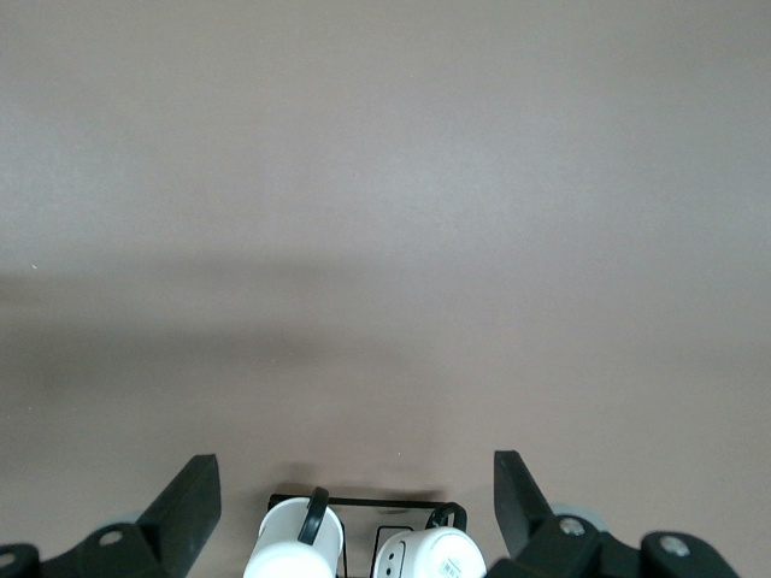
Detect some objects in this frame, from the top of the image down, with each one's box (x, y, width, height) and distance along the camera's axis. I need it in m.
white mug: [243, 488, 100, 90]; 0.453 m
black wire rack: [269, 494, 177, 84]; 0.589 m
white mug: [373, 503, 114, 75]; 0.455 m

